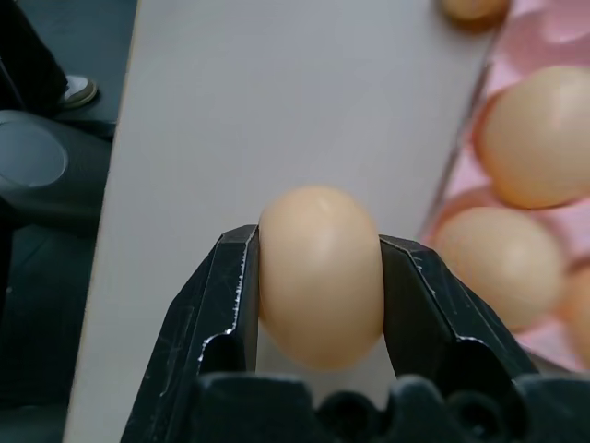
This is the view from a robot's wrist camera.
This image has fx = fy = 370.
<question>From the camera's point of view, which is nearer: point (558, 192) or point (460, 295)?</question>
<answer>Point (460, 295).</answer>
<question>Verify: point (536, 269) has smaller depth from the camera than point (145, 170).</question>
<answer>Yes.</answer>
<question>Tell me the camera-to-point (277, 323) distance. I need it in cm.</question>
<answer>8.6 cm.</answer>
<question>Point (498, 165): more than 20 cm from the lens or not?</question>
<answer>No.</answer>
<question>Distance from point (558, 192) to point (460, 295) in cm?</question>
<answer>7.8 cm.</answer>
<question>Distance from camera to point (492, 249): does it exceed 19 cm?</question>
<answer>No.</answer>
